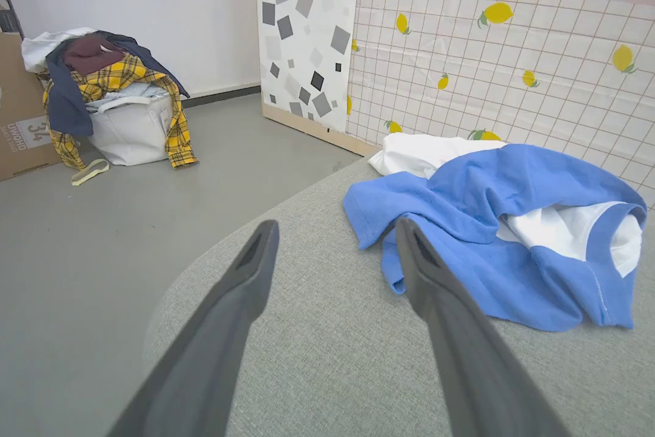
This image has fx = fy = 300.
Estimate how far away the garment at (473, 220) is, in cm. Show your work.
Actual size ≈ 26.1 cm
Edge pixels: (349, 188), (637, 264)
Size in the image = √((637 - 349)² + (264 - 188)²) = 298 px
Distance from the camera = focal length × actual size / size in the image = 300 × 26.1 / 298 = 26.3 cm
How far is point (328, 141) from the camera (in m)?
1.29
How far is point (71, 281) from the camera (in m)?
0.70
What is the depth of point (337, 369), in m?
0.19
